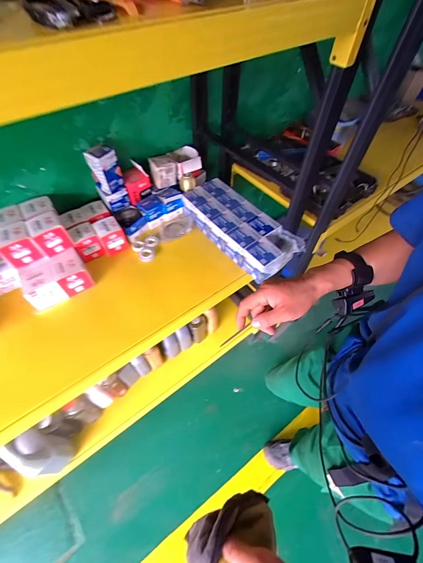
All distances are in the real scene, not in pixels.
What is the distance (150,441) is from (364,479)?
38.07 inches

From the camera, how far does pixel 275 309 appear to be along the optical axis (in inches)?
16.56

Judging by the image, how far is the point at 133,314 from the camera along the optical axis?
83.1 centimetres

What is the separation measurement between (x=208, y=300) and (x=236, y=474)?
859 millimetres

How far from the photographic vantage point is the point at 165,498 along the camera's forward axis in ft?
3.528

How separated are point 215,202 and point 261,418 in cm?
100.9

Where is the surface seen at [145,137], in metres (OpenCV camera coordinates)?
(-0.215, -0.469, 0.863)

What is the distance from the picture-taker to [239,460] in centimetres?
116.0

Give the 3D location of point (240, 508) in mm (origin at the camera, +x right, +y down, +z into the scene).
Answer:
(42, 322, 375)

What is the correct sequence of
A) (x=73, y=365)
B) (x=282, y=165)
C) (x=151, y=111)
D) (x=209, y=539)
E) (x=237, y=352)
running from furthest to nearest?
(x=237, y=352), (x=282, y=165), (x=151, y=111), (x=73, y=365), (x=209, y=539)

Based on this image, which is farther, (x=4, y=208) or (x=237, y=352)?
(x=237, y=352)

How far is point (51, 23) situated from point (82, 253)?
25.09 inches

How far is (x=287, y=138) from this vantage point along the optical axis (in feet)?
3.577

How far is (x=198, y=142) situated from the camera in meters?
0.916

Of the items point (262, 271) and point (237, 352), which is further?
point (237, 352)

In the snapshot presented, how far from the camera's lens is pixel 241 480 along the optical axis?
1.128 meters

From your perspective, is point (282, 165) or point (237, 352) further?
point (237, 352)

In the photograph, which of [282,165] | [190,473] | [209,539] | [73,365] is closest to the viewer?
[209,539]

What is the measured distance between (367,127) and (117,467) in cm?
145.2

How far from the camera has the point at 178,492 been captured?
1.088 m

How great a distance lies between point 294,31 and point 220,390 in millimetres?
1313

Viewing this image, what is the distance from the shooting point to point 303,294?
1.370 ft

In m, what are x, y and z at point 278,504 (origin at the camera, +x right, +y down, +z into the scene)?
(0.267, 0.889, 1.056)
